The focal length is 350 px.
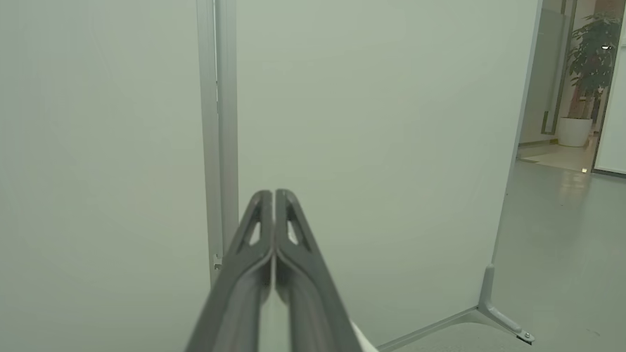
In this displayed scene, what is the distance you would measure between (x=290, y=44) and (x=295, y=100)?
0.112 m

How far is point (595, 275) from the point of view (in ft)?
6.194

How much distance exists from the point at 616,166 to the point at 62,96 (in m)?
4.737

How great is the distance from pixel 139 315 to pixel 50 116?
41.3cm

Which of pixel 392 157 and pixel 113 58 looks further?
pixel 392 157

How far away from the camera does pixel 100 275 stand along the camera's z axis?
583 mm

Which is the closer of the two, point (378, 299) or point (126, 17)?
point (126, 17)

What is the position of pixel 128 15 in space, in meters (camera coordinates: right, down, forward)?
(-0.302, -0.267, 0.531)

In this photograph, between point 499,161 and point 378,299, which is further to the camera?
point 499,161

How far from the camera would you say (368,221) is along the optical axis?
36.56 inches

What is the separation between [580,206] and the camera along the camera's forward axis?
295.8 cm

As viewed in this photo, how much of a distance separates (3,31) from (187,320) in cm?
61.9

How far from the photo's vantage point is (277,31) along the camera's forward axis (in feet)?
2.260

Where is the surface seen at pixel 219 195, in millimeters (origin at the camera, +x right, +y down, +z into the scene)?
(-191, 41, 692)

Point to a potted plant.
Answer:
(589, 67)

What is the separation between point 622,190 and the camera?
3.460 m

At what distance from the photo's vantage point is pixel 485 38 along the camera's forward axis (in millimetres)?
999

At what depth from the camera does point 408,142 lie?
0.937 metres
